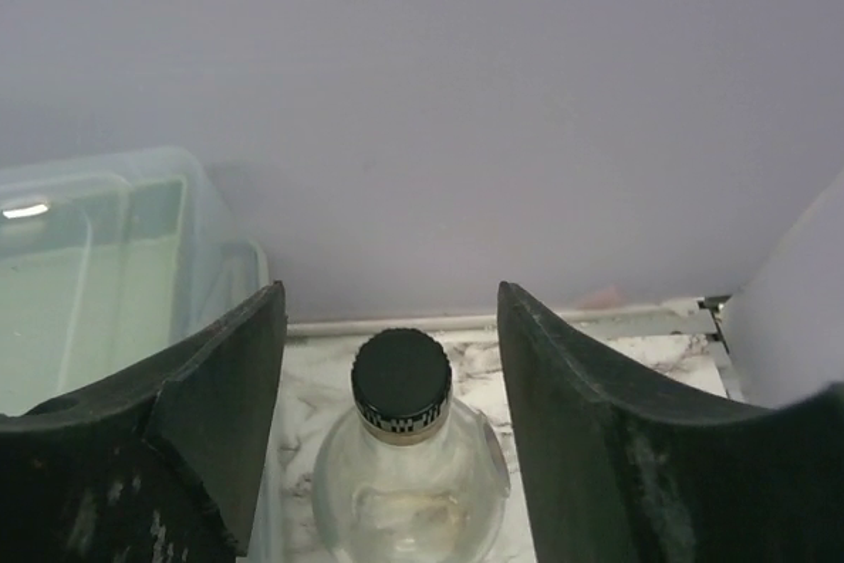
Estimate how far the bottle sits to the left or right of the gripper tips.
0.5 centimeters to the right
